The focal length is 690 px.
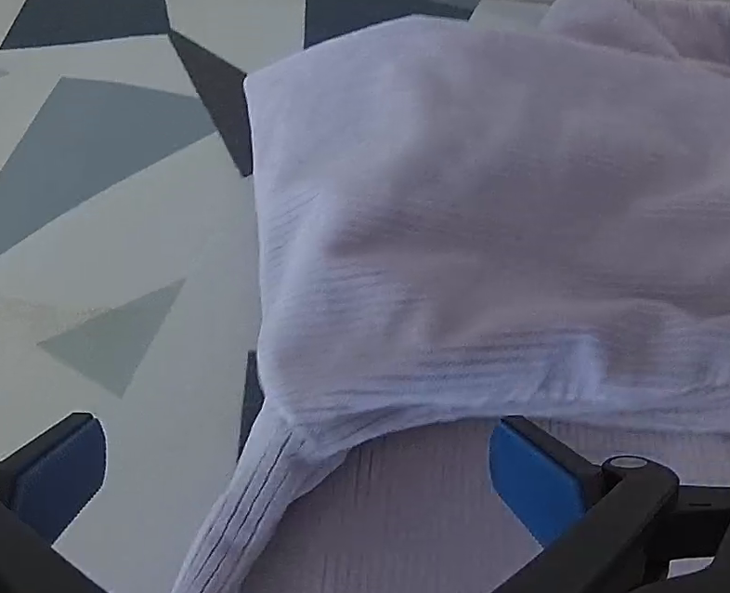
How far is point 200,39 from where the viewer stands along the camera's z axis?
36.9 cm

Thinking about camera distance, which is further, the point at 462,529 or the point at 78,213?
the point at 78,213

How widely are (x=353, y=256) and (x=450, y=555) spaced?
0.328ft

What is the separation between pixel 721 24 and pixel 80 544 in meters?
0.450

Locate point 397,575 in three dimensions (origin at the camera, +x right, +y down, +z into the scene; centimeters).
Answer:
(1.1, 8.6, 20.1)

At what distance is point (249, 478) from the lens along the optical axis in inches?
7.49

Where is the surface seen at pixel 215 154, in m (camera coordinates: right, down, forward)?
(-0.070, -0.066, 0.314)

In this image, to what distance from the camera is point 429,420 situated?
21.5cm

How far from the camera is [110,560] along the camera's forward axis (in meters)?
0.203

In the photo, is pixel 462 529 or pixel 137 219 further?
pixel 137 219

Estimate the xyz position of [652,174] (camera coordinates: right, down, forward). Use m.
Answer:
(0.119, -0.048, 0.264)

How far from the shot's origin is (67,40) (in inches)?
14.39

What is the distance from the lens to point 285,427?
0.194 m

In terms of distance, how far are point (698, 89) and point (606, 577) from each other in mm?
289

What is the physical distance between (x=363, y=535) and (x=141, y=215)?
16.8 centimetres

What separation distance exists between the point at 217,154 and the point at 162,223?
48 millimetres

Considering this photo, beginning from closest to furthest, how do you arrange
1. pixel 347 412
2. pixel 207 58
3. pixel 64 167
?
pixel 347 412, pixel 64 167, pixel 207 58

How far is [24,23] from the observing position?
37.1cm

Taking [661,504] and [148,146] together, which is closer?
[661,504]

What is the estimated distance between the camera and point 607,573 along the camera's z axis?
74mm

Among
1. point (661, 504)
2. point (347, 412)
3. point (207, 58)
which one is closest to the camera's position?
point (661, 504)

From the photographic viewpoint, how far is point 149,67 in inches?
13.86

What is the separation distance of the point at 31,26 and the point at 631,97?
346mm
